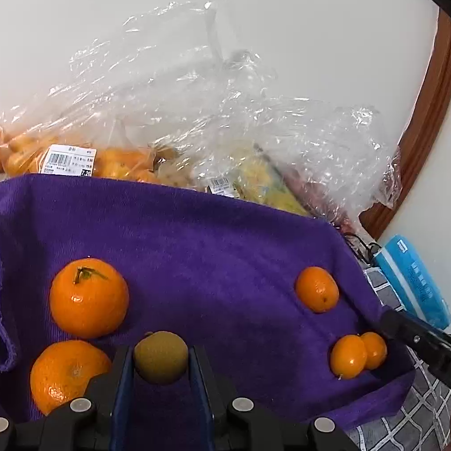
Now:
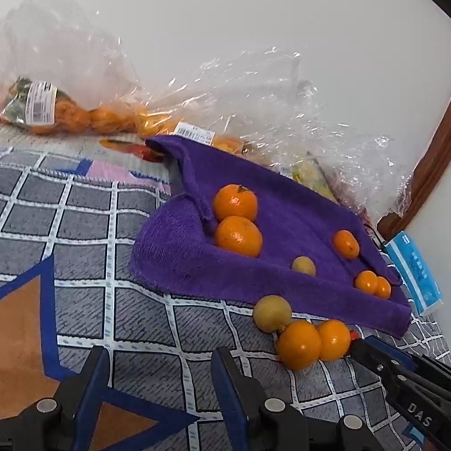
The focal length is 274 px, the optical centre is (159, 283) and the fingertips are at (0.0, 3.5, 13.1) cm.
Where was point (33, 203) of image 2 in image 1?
out of view
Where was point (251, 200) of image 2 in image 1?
[108, 292]
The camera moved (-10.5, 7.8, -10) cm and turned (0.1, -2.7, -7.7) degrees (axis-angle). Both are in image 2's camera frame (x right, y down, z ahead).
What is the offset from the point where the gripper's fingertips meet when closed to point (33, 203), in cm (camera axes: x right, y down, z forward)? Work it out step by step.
In image 1: out of view, so can't triangulate
Depth ≈ 19.6 cm
Right of the camera ≈ -10.1 cm
Down from the camera ≈ -6.5 cm
Offset = (right, down, depth) - fingertips = (-10.1, -6.5, 19.6) - (0.0, 3.5, 13.1) = (-10.1, -10.0, 6.5) cm
Would closing now pinch that exact spot? no
